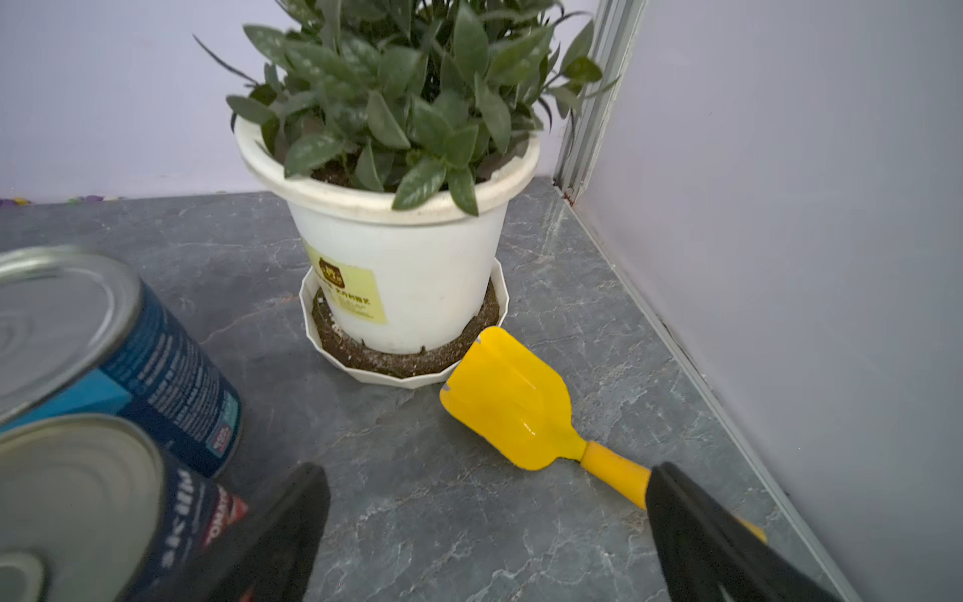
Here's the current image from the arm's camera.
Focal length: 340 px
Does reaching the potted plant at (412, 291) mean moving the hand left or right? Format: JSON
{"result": "left"}
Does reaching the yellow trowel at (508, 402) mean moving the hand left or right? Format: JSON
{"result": "right"}
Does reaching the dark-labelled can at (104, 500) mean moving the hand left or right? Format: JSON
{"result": "left"}
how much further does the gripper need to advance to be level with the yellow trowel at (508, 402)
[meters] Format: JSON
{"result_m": 0.116}
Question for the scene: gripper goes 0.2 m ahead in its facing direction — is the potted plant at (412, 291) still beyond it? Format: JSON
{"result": false}
